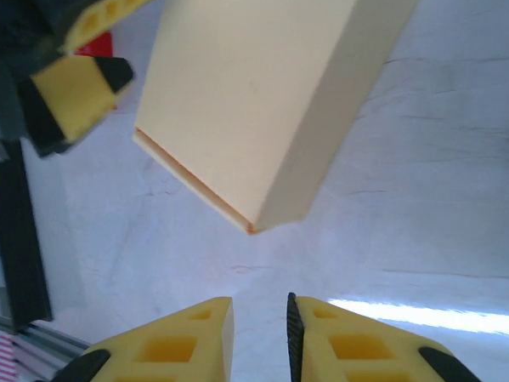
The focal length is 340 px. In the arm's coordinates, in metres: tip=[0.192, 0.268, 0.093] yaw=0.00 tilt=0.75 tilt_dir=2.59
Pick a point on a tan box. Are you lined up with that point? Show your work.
Tan box: at (264, 69)
Going straight down, the gripper lands at: (372, 246)
Offset right in the image: about -0.031 m
Offset up in the image: about 0.079 m
Image right, in the arm's axes = (cos(yaw), sin(yaw)) = (cos(0.00), sin(0.00)) = (1.000, 0.000)
Image up, in the arm's axes = (-sin(yaw), cos(yaw)) = (0.000, 1.000)
Move = offset right * image right + offset up * image up = -0.031 * (1.000, 0.000) + 0.079 * (0.000, 1.000) = (-0.031, 0.079) m
New position = tip + move = (0.192, 0.268) + (-0.031, 0.079) = (0.161, 0.347) m
Length of the move = sqrt((-0.031)^2 + 0.079^2) = 0.085 m
Lined up (within 0.02 m)? 0.085 >= 0.02, so no
